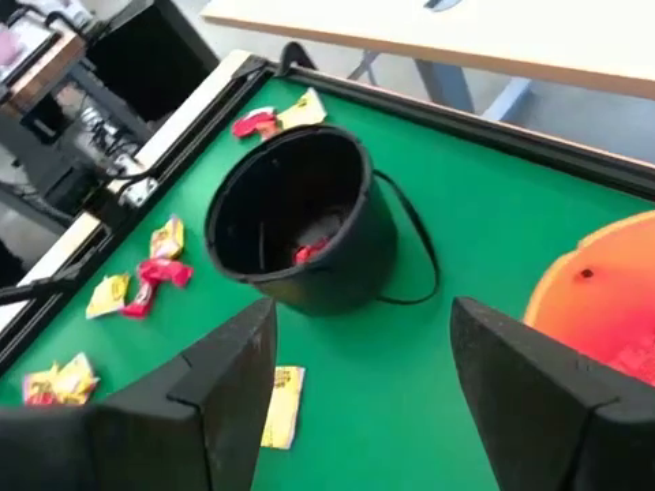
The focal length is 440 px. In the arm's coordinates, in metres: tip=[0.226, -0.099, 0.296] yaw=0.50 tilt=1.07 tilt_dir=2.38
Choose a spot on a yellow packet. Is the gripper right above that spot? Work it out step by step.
Yellow packet: pixel (277, 437)
Going straight down, the gripper lands at: (534, 479)
Gap right in the picture ≈ -0.219 m
Gap up in the picture ≈ 0.049 m
Picture right, in the arm's axes = (cos(yaw), sin(yaw)) = (cos(0.50), sin(0.50)) = (0.878, 0.479)
Picture up, in the arm's axes = (-sin(yaw), cos(yaw)) = (-0.479, 0.878)
Move = gap right × picture right + gap up × picture up = -0.219 × (0.878, 0.479) + 0.049 × (-0.479, 0.878) = (-0.216, -0.062) m
New position = tip + move = (0.226, -0.099) + (-0.216, -0.062) = (0.010, -0.161) m
Length of the move = √((-0.216)² + (-0.062)²) = 0.225 m
Lined up (within 0.02 m)? 0.225 ≥ 0.02, so no
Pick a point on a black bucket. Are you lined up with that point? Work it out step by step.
Black bucket: pixel (299, 202)
Going straight down, the gripper lands at: (534, 479)
Gap right in the picture ≈ -0.173 m
Gap up in the picture ≈ 0.290 m
Picture right, in the arm's axes = (cos(yaw), sin(yaw)) = (cos(0.50), sin(0.50)) = (0.878, 0.479)
Picture up, in the arm's axes = (-sin(yaw), cos(yaw)) = (-0.479, 0.878)
Move = gap right × picture right + gap up × picture up = -0.173 × (0.878, 0.479) + 0.290 × (-0.479, 0.878) = (-0.291, 0.172) m
New position = tip + move = (0.226, -0.099) + (-0.291, 0.172) = (-0.065, 0.073) m
Length of the move = √((-0.291)² + 0.172²) = 0.338 m
Lined up (within 0.02 m)? 0.338 ≥ 0.02, so no
